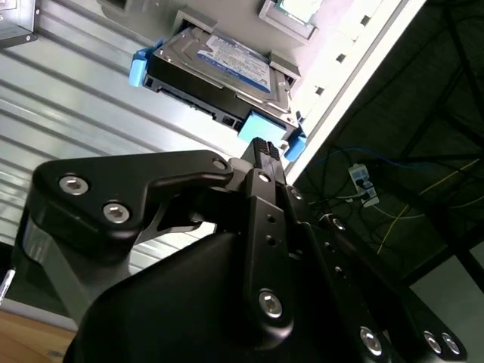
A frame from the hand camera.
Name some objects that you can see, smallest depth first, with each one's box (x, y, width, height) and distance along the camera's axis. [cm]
- metal bracket: [171, 6, 47, 30], 26.0 cm
- metal bracket: [269, 51, 32, 39], 28.3 cm
- metal bracket: [259, 0, 59, 45], 28.8 cm
- gray metal panel: [59, 0, 296, 70], 29.2 cm
- gray metal panel: [0, 1, 246, 271], 35.3 cm
- white power strip: [348, 164, 32, 44], 132.0 cm

